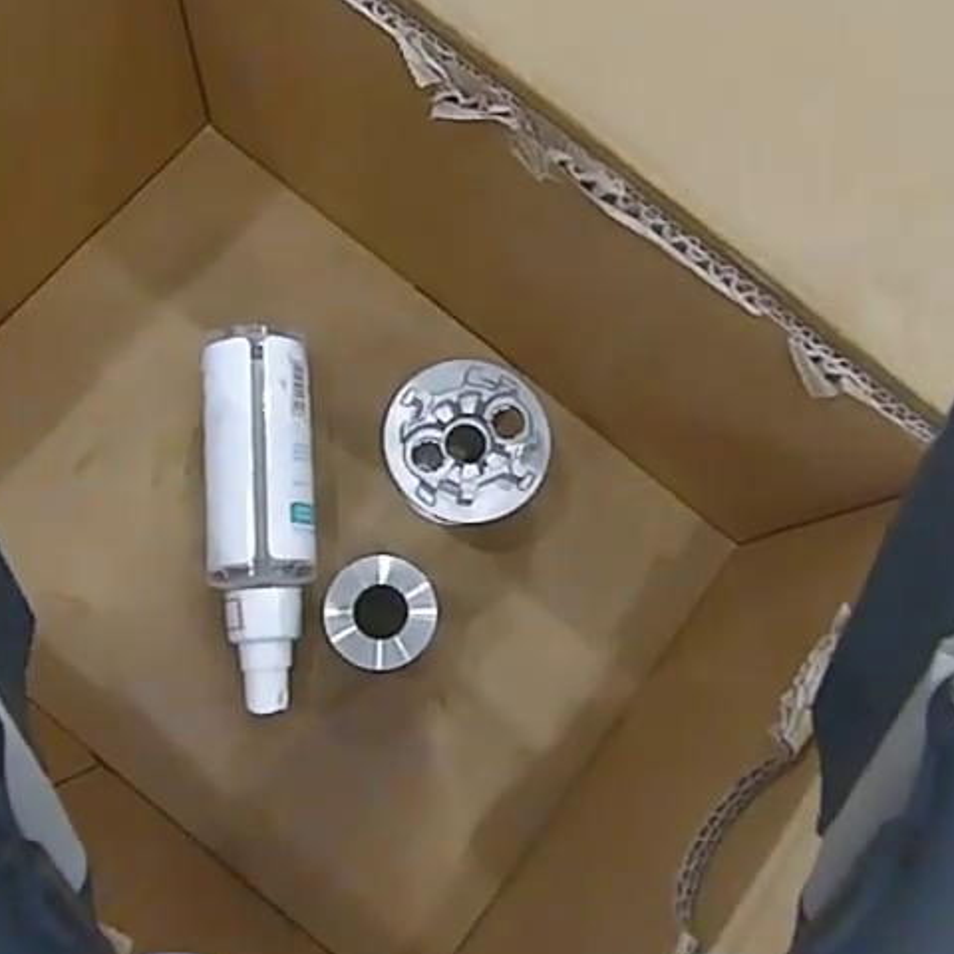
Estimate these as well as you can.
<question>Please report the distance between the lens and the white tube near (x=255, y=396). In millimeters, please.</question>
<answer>About 357 mm.</answer>
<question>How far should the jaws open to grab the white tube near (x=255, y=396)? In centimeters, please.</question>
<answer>Something like 3.7 cm.</answer>
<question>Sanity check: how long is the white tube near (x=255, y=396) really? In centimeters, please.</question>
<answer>around 13.9 cm</answer>
